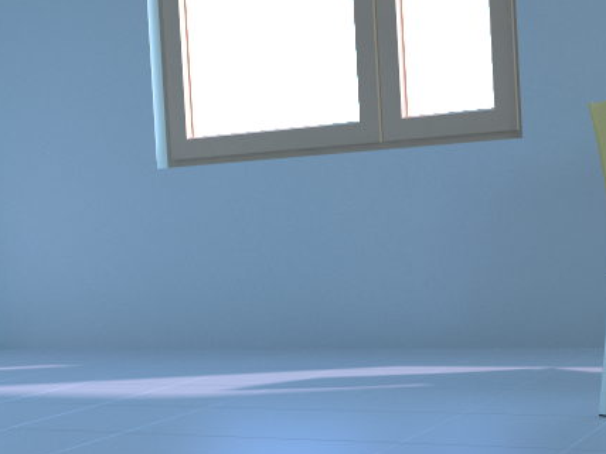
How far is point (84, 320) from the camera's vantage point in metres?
5.13

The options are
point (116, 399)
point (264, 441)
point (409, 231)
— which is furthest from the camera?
point (409, 231)

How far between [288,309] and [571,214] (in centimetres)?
112

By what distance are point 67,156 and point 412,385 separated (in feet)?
7.23

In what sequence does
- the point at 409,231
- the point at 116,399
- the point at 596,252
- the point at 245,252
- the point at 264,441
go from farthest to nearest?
the point at 245,252 > the point at 409,231 > the point at 596,252 > the point at 116,399 > the point at 264,441

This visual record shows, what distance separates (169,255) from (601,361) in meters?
1.83

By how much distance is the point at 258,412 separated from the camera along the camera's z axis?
315 cm

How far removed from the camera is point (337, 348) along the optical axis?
181 inches

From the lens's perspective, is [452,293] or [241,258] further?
[241,258]

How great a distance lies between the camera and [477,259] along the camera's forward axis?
4.36 metres

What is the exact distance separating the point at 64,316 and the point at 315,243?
3.94ft

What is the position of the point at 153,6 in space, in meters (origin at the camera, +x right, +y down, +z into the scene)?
(-0.59, -0.87, 4.98)

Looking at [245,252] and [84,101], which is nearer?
[245,252]

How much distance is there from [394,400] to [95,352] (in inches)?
79.4

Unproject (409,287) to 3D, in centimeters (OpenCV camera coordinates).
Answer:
(38, 22, 447)

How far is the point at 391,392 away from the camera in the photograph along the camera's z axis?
11.1 feet

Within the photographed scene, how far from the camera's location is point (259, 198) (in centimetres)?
474

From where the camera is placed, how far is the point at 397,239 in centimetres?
449

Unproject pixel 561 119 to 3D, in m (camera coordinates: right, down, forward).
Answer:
(0.86, -0.36, 4.21)

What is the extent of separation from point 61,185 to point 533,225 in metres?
1.99

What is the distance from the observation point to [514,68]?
434cm

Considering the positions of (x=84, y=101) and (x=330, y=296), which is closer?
(x=330, y=296)

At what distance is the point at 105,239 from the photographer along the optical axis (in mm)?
5066
